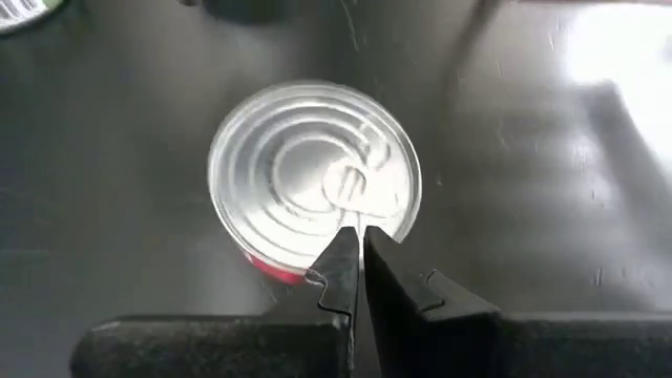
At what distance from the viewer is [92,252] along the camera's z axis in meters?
0.149

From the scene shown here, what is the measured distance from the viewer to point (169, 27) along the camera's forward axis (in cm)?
20.4

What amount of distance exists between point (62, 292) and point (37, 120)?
0.090 metres

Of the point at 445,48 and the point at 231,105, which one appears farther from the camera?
the point at 445,48

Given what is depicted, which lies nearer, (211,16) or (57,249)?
(57,249)

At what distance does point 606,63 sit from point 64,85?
1.157 feet

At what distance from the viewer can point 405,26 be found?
0.234 m

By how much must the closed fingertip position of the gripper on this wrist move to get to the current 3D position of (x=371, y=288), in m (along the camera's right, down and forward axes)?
(-0.001, 0.009, -0.017)

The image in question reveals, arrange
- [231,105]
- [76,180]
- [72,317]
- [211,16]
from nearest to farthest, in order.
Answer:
[72,317] → [76,180] → [231,105] → [211,16]

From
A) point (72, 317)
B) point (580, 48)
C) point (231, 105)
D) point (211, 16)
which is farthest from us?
point (580, 48)

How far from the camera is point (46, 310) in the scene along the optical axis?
13.8cm

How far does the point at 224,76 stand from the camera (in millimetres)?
196

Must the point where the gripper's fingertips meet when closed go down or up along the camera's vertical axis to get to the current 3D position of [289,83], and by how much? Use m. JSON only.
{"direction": "up", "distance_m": 0.079}

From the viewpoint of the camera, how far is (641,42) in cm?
26.5

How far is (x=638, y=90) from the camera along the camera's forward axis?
0.242m

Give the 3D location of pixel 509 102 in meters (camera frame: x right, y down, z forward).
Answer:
(0.113, -0.055, 0.220)

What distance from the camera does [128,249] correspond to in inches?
5.95

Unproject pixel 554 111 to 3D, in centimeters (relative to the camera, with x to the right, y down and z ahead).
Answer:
(14.5, -4.9, 22.3)

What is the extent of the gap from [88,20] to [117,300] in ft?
0.540

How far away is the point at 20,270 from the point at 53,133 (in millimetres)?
67

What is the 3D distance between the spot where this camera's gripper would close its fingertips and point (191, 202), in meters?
0.097

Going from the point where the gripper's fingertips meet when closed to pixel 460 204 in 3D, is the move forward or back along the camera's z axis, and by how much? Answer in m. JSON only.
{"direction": "forward", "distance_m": 0.076}

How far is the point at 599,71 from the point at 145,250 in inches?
12.28

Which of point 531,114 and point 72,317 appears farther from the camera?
point 531,114

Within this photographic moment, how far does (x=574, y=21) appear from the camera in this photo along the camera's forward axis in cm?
26.4

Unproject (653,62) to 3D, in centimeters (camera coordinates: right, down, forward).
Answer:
(24.2, -9.4, 25.7)

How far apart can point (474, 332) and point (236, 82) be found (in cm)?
18.8
